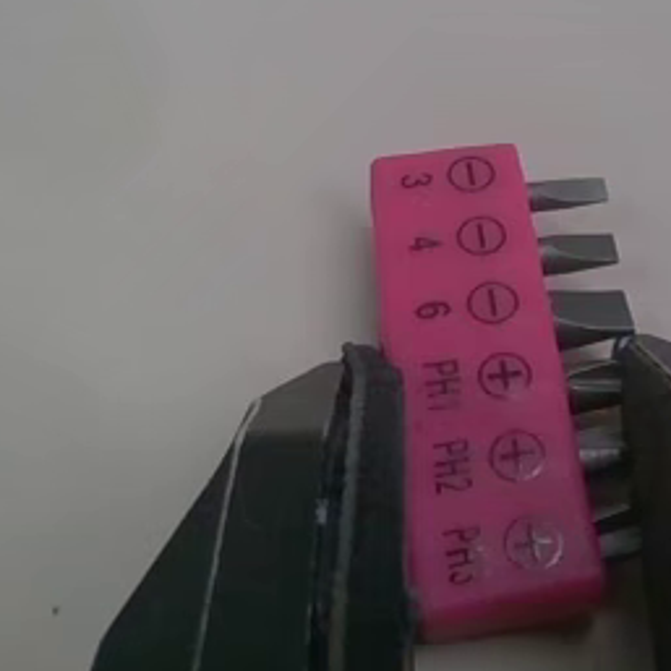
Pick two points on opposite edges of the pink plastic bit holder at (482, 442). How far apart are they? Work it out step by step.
Actual size ≈ 4.7 cm
Endpoints: (427, 151), (517, 626)
Size in pixels = √((517 − 427)² + (626 − 151)²) = 483 px
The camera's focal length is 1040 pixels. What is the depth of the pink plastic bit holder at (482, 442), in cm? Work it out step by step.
Depth = focal length × actual size ÷ size in pixels = 1040 × 4.7 ÷ 483 = 10.1 cm
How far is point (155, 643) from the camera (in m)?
0.06
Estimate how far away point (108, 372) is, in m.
0.10
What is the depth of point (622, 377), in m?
0.10
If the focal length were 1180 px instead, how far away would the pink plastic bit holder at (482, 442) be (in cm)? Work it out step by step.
Depth = focal length × actual size ÷ size in pixels = 1180 × 4.7 ÷ 483 = 11.5 cm
